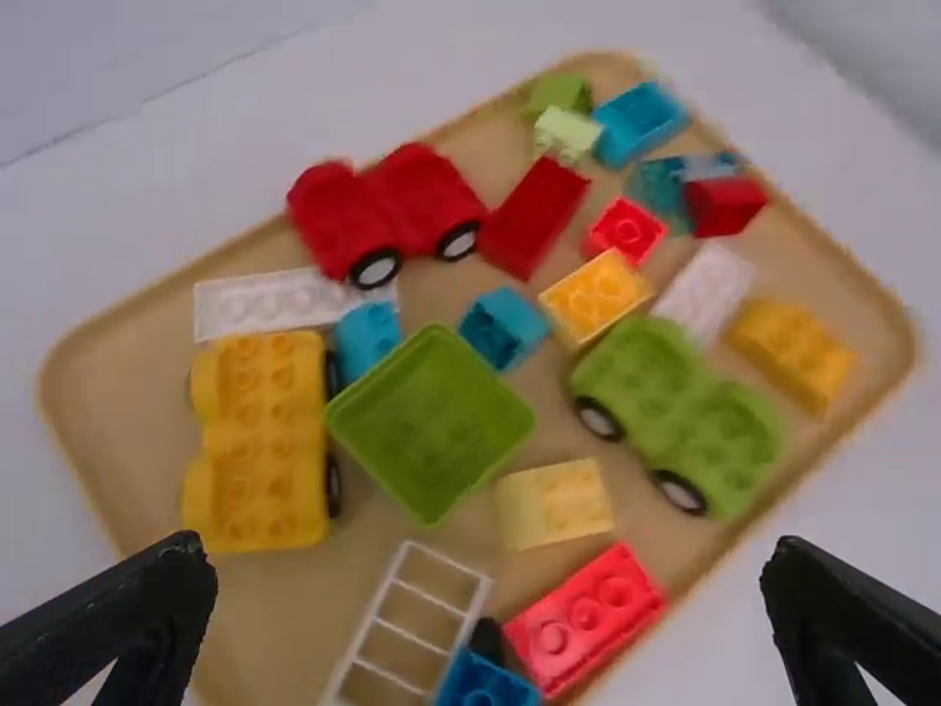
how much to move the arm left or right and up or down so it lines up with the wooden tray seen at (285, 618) left 8.4 centimeters, down 13.2 centimeters
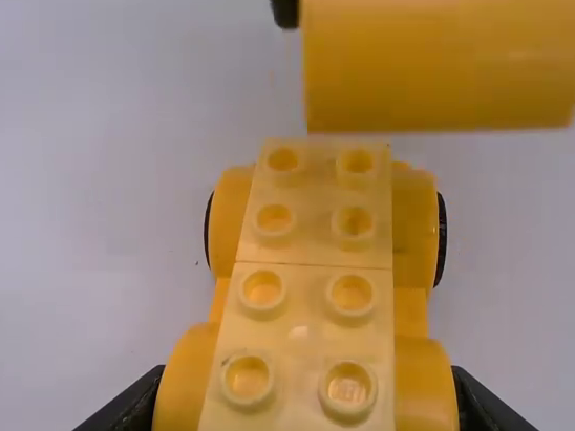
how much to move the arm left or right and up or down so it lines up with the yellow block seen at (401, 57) right 1.1 centimeters, up 7.1 centimeters
